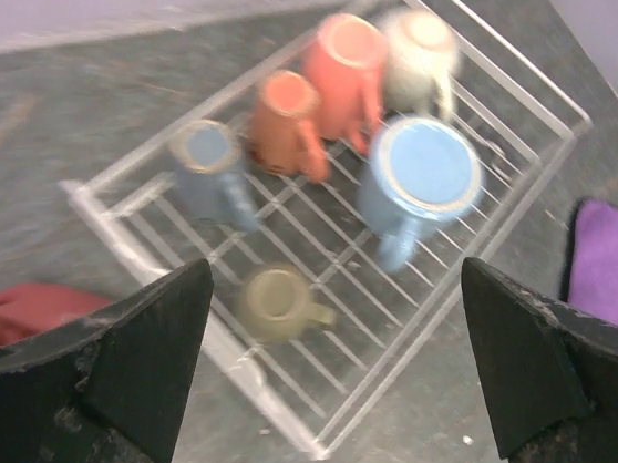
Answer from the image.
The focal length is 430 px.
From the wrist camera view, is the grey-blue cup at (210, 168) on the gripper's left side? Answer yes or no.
Yes

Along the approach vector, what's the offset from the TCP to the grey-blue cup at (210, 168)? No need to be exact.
15 cm

